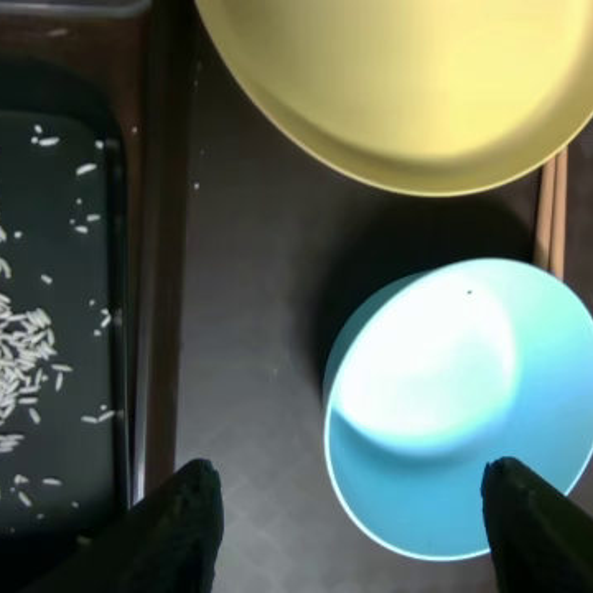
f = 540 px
(1) vertical offset of the black tray at (2,544) from the tool axis in the gripper frame?
Options: down 10cm | up 10cm
Solution: down 10cm
(2) Give the lateral move that would center the gripper on the light blue bowl at (466,368).
Options: right 6cm | left 6cm
Solution: right 6cm
(3) In the direction the gripper is pointing, how far off is the black tray at (2,544)?
Options: 7cm | 4cm
Solution: 7cm
(4) Still short of the light blue bowl at (466,368) after the jaws advance 8cm straight ahead?
Options: Yes | No
Solution: Yes
(5) How far across, left or right, is the black tray at (2,544) from the jaws?
Options: right 13cm | left 13cm
Solution: left 13cm
